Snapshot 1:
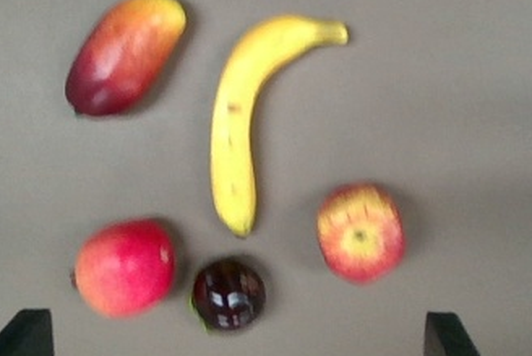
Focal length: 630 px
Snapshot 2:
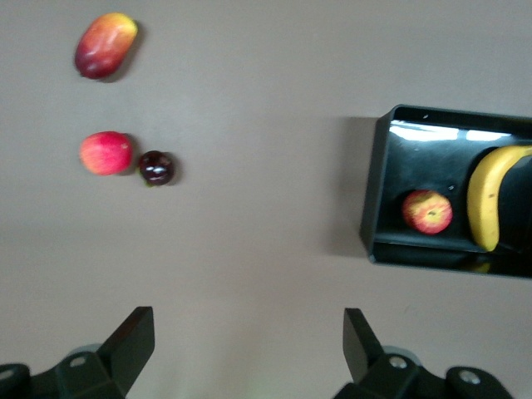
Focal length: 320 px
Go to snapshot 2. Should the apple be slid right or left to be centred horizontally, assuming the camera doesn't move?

left

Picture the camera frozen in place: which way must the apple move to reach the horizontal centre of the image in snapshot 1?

left

